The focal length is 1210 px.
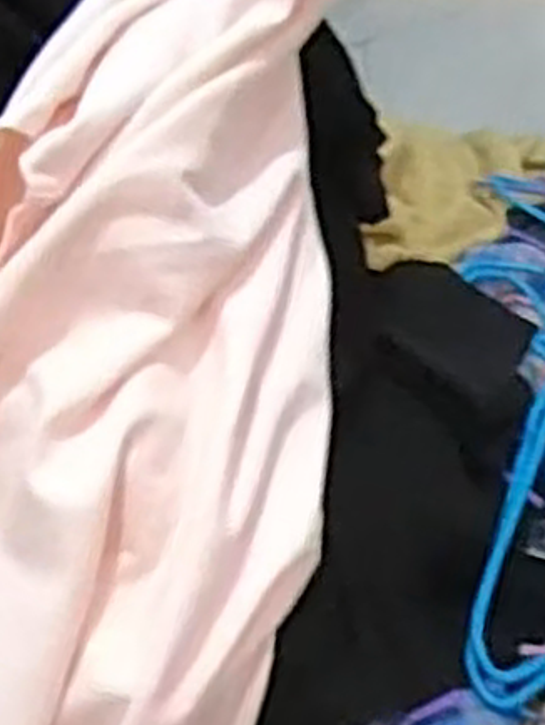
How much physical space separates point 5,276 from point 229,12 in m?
0.15

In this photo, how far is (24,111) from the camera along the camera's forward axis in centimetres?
45.9

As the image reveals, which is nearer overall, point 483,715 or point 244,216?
point 244,216

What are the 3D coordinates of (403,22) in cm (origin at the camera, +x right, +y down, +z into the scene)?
(15.4, -40.0, 143.5)

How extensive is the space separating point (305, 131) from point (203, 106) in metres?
0.10

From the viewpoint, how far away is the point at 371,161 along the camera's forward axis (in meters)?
0.64

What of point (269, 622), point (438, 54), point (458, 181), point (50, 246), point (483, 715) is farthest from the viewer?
point (438, 54)

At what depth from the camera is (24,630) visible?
48.2 cm

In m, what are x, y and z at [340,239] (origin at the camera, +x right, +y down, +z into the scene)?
(0.033, -0.060, 0.591)

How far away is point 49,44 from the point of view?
1.632 ft

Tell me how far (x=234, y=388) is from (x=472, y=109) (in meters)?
1.03

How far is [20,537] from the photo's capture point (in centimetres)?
47.7

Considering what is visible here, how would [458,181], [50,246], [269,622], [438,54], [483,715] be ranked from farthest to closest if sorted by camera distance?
[438,54], [458,181], [483,715], [269,622], [50,246]

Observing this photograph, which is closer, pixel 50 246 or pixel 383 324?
pixel 50 246

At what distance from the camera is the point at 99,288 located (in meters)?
0.47

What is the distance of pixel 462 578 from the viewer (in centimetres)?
64.9

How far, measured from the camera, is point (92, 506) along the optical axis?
469 millimetres

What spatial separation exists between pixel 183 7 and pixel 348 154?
0.14 m

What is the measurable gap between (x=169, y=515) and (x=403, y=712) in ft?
0.61

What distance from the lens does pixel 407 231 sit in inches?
33.23

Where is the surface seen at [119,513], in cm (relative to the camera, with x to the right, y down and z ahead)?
(-6.2, 6.1, 48.3)

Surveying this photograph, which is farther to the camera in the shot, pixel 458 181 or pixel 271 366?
pixel 458 181

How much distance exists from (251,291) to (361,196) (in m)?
0.13
